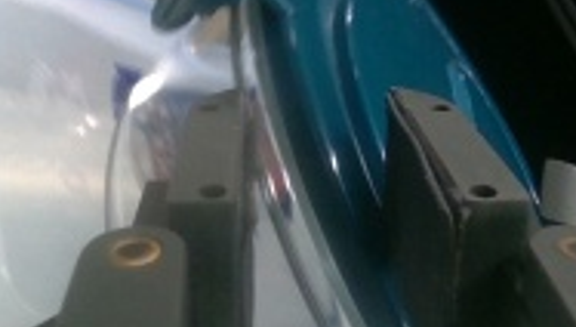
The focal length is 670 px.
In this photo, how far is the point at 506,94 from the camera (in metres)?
1.350

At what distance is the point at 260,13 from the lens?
0.414 feet

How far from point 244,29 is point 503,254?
0.214 feet

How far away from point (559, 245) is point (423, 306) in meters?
0.022

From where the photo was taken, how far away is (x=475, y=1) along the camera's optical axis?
140.4 centimetres

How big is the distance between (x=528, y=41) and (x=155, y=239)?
137.9 centimetres

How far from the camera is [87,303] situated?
0.063 m

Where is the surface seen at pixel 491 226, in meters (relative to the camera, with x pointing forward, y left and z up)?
(0.078, -0.023, -0.007)

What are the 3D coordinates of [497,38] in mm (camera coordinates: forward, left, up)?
(1373, -426, 257)

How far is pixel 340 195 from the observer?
0.102 meters

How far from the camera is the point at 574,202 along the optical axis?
21.8cm

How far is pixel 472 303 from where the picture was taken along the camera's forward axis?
0.082 metres

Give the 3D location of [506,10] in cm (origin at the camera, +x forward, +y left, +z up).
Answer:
(136.7, -44.4, 31.3)

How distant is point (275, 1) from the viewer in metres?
0.128

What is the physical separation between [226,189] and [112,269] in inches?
0.72

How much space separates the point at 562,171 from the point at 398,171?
5.84 inches

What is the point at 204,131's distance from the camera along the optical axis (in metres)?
0.094

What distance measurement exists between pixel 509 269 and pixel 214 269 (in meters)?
0.034
